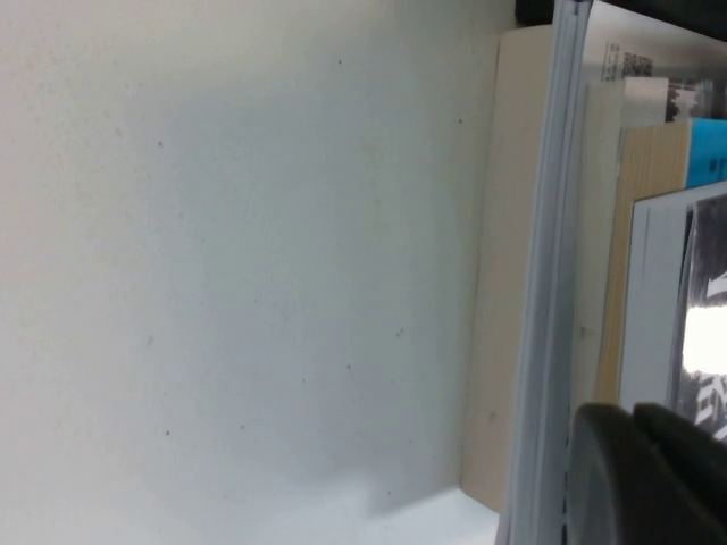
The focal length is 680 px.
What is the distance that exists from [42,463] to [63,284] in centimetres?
4.9

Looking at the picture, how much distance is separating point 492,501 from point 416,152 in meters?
0.149

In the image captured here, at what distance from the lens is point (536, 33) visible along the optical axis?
26.6cm

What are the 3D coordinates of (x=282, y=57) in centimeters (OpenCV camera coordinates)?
(-2.5, -7.2, 22.1)

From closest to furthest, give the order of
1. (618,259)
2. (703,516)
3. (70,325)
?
(703,516) → (70,325) → (618,259)

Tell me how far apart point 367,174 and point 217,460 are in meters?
0.111

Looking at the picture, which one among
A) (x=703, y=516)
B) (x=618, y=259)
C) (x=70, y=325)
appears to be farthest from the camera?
(x=618, y=259)

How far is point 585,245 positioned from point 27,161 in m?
0.182

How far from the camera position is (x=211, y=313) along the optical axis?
0.701 ft

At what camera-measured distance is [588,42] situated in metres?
0.246

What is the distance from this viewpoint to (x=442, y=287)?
281 mm

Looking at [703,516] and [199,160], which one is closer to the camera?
[703,516]

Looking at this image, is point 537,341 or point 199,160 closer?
point 199,160

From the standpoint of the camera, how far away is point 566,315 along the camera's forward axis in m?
0.253

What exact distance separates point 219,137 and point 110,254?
0.048m

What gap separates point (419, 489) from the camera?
0.286 m

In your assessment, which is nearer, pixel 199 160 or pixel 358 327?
pixel 199 160

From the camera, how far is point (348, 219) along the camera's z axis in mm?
245

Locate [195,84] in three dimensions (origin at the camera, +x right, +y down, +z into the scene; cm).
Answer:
(-4.8, -5.8, 20.3)

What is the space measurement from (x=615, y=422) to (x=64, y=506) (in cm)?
15.4

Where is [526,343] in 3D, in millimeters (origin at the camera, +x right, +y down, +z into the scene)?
(62, 23, 253)

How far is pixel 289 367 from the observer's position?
23.5cm

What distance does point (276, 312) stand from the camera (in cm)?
22.9
